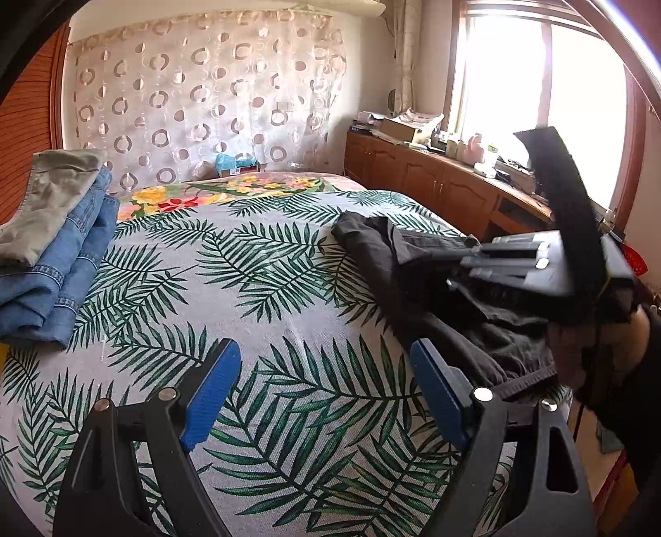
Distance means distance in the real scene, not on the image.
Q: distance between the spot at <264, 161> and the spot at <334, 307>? 199.5 cm
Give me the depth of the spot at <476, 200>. 119.5 cm
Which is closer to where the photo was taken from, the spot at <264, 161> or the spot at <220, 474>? The spot at <220, 474>
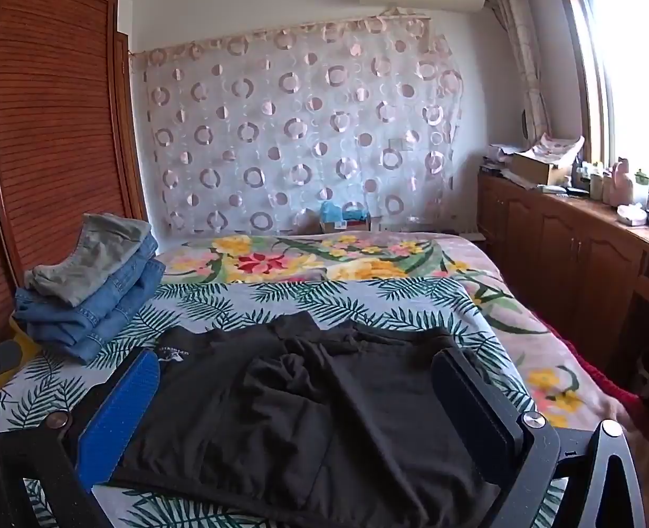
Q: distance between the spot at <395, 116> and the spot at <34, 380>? 220.9 cm
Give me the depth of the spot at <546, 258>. 140.2 cm
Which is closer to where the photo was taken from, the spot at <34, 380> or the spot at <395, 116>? The spot at <34, 380>
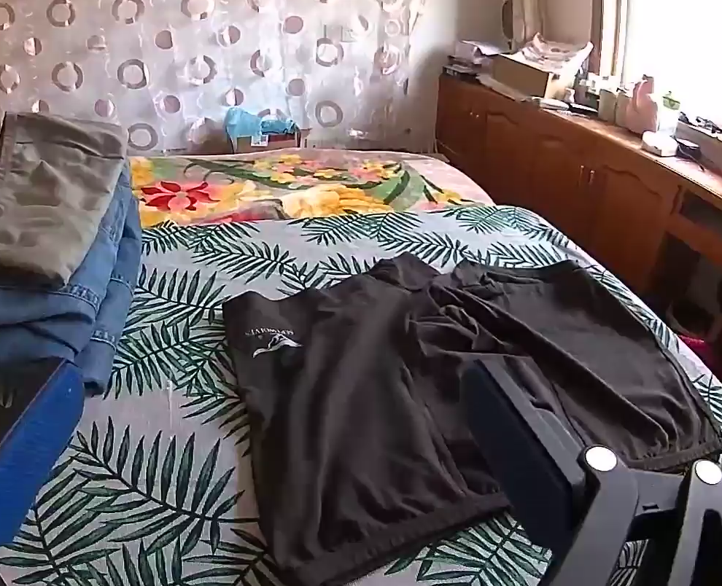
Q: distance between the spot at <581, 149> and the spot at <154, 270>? 161.1 cm
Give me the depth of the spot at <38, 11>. 133.8 cm
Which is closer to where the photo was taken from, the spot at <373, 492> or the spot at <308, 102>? The spot at <373, 492>
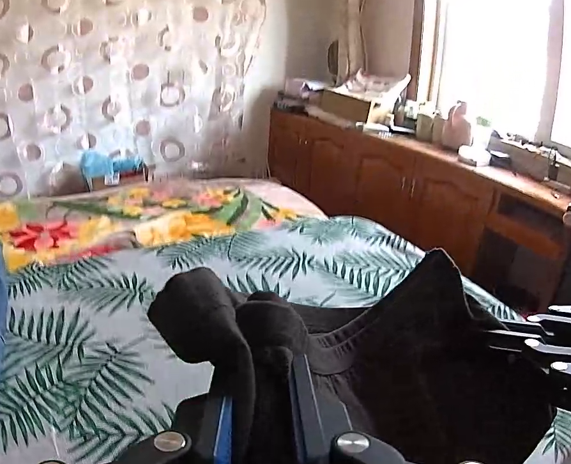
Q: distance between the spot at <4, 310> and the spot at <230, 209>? 107.5 cm
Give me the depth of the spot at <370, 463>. 6.5 cm
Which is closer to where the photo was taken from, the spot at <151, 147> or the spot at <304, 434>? The spot at <304, 434>
